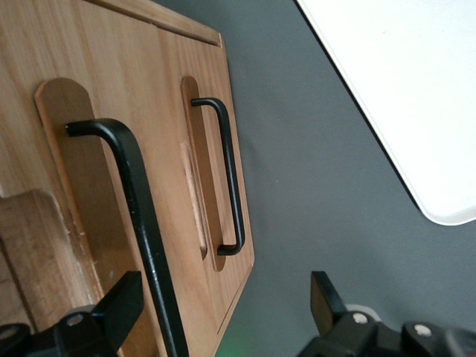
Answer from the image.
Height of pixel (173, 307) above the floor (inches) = 11
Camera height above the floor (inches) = 15
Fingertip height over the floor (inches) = 11
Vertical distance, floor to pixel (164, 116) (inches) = 7
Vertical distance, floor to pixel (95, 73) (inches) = 10
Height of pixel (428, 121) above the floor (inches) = 0
